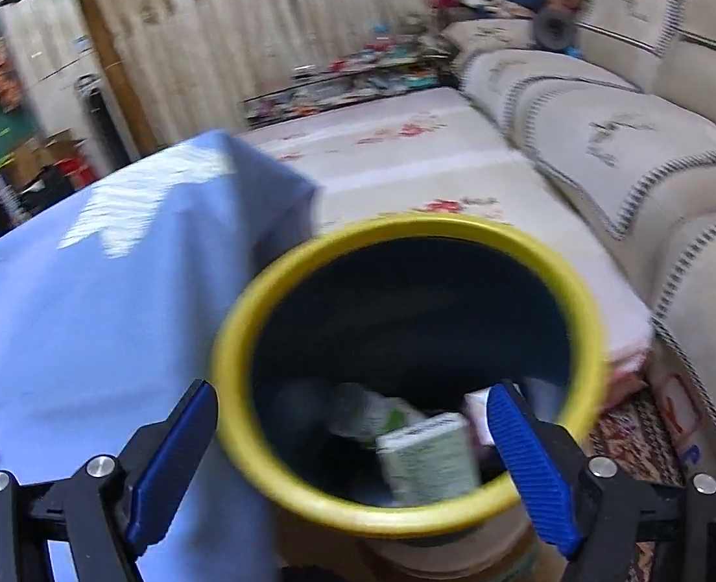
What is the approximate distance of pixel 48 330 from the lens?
9.18 inches

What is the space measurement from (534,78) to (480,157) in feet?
1.197

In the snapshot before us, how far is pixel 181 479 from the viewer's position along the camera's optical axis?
0.079 m

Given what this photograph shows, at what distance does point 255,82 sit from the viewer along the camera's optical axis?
2.402 metres

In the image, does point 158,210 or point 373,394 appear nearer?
point 158,210

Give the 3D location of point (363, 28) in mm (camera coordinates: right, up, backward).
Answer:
(44, 1757, -2264)

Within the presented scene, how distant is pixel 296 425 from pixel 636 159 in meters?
0.840

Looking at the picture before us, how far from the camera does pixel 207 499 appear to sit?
5.94 inches

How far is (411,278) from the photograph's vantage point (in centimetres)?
32.4

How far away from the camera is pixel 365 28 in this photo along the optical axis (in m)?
2.265

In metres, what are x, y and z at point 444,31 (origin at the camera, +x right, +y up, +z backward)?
(0.467, 1.374, -1.766)

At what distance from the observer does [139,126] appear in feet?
7.566

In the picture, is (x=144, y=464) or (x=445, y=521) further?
(x=445, y=521)

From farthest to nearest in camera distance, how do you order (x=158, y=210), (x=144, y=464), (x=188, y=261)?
1. (x=158, y=210)
2. (x=188, y=261)
3. (x=144, y=464)

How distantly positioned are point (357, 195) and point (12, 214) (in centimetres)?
181.5

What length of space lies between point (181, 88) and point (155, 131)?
382 millimetres

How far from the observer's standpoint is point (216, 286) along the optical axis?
0.270 metres

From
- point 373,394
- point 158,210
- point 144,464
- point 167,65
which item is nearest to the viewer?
point 144,464

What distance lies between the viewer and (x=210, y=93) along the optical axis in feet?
7.836

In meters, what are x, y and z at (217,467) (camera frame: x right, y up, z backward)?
(-0.068, -0.086, -0.172)

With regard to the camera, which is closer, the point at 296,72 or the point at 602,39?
the point at 602,39

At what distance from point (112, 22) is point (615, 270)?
3.138 m

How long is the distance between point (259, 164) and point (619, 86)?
141.5 centimetres
